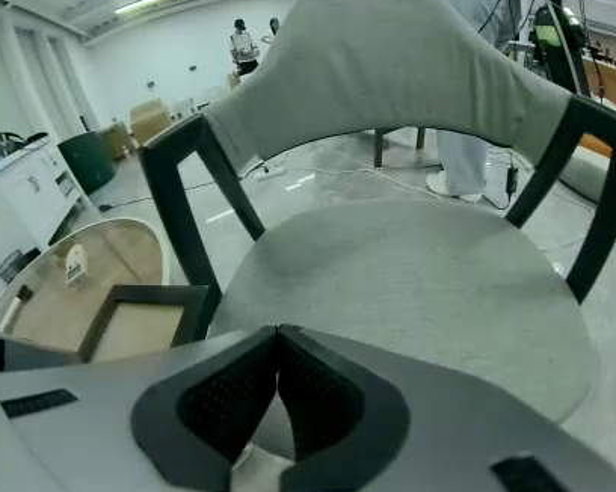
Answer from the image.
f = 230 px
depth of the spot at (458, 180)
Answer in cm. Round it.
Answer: 96
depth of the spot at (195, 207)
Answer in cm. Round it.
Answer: 128
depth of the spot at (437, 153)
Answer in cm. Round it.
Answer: 133
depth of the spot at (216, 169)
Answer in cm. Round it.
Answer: 27
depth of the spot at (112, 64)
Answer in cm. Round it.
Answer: 296
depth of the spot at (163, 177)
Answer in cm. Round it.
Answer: 19
